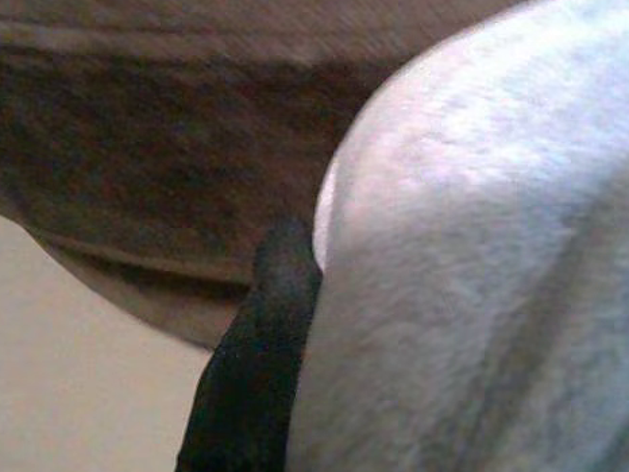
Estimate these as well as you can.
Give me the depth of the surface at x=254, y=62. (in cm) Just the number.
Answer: 14.1
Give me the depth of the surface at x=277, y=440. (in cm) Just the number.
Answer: 6.5
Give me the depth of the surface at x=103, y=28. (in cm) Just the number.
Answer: 15.3
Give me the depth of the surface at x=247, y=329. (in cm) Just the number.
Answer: 7.3
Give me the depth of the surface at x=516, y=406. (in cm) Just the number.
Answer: 6.9
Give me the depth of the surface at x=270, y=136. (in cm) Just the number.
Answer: 15.8
